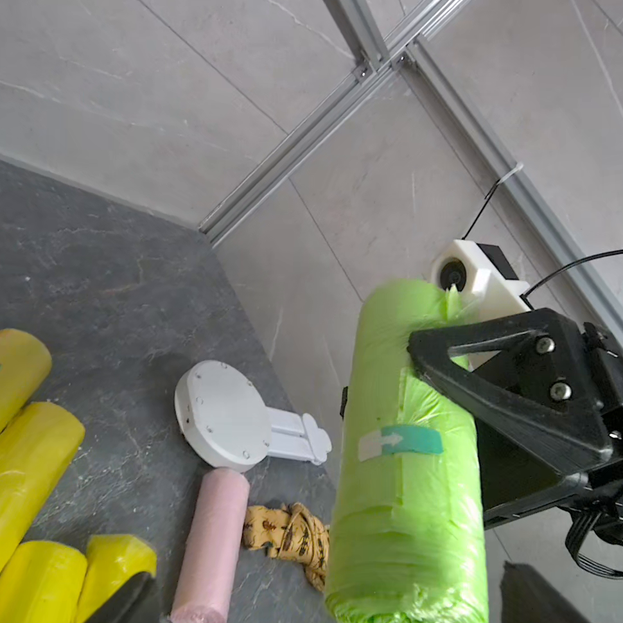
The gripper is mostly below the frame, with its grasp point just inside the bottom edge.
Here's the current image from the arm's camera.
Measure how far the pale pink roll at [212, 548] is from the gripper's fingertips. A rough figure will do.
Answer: 34 centimetres
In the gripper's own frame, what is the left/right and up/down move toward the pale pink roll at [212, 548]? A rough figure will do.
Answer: left: 11 centimetres and down: 24 centimetres
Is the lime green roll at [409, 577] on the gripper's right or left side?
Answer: right
